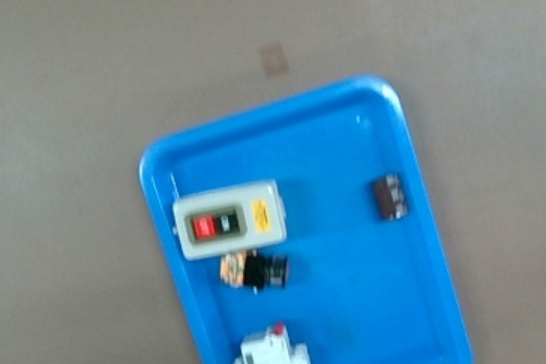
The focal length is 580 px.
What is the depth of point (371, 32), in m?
0.57
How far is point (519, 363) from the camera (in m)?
0.62
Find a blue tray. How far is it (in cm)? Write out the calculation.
Pixel: (369, 298)
Endpoints: (181, 301), (434, 225)
Size in pixels = sqrt((434 - 181)**2 + (301 - 225)**2) = 264 px
Actual size ~ 26.2 cm
Distance = focal length * actual size / size in pixels = 580 * 26.2 / 264 = 57.6 cm
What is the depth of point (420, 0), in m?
0.57
